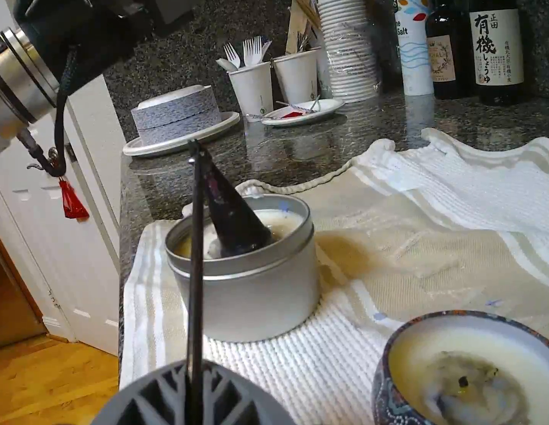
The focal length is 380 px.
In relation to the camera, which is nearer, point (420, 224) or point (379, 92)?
point (420, 224)

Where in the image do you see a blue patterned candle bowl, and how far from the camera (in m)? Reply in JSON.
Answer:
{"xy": [472, 397], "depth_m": 0.116}

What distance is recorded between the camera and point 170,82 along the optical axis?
0.916 metres

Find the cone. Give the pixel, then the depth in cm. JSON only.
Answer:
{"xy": [229, 218], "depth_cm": 17.6}

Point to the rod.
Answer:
[194, 310]

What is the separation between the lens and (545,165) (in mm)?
289

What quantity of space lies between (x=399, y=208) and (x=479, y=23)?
0.389 m

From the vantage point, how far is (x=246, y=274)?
171 millimetres

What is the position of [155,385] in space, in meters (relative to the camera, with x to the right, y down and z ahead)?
(-0.032, 0.048, 0.095)

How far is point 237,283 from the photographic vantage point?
0.172 meters

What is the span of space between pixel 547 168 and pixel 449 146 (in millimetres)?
106

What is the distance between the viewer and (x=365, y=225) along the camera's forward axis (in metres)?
0.281

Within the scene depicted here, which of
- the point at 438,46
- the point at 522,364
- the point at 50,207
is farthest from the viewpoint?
the point at 50,207

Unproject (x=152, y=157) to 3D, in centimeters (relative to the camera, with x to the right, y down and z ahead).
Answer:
(-23.6, -11.6, 72.6)

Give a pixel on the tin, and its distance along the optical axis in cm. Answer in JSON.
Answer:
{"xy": [243, 291], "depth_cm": 17.4}

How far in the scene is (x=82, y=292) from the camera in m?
1.373

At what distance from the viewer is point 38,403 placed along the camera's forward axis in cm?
126.2

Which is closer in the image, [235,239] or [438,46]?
[235,239]

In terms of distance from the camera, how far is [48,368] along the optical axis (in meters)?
1.463

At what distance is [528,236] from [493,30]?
1.349 ft

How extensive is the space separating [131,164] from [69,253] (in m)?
0.770
